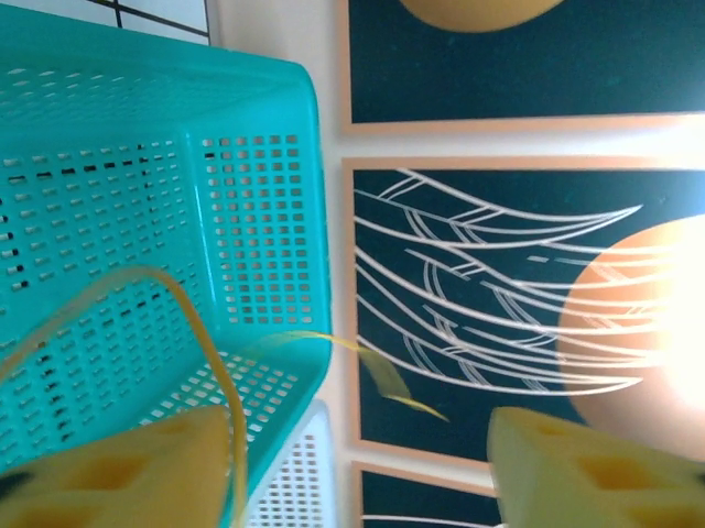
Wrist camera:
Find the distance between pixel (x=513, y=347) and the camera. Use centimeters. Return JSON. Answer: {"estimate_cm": 41.7}
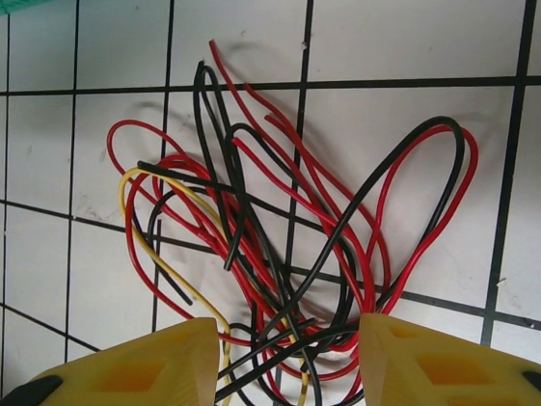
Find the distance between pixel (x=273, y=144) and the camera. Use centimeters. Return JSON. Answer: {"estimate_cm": 20.2}
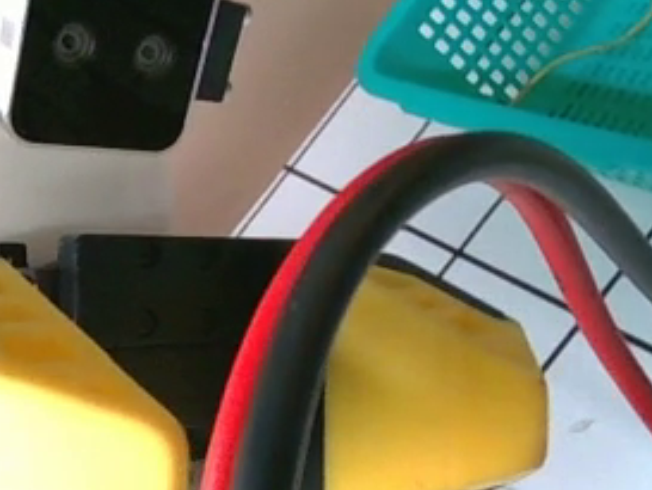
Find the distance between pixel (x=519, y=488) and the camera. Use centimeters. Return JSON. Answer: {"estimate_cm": 46.6}
